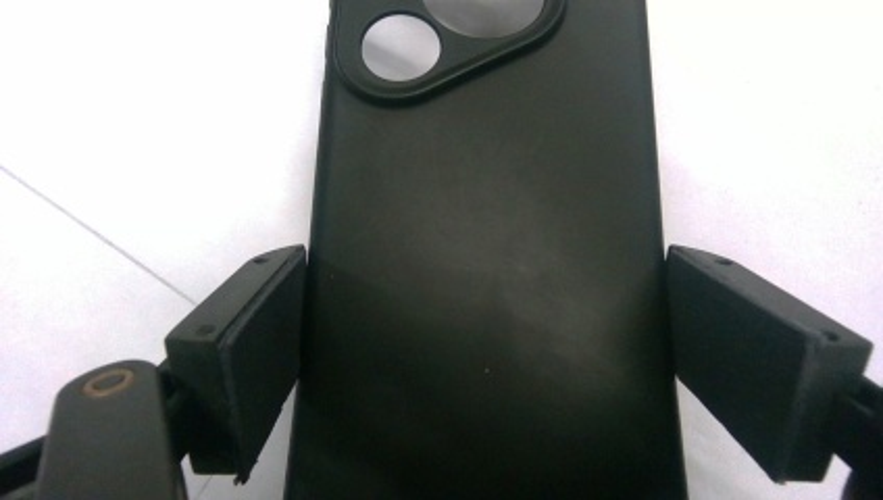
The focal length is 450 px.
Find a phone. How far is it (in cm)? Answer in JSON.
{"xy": [486, 390], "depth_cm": 7.8}
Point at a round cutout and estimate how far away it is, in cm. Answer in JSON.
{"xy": [400, 42], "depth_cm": 12.4}
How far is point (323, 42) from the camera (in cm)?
13.7
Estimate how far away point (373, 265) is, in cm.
8.2
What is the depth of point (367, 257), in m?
0.082
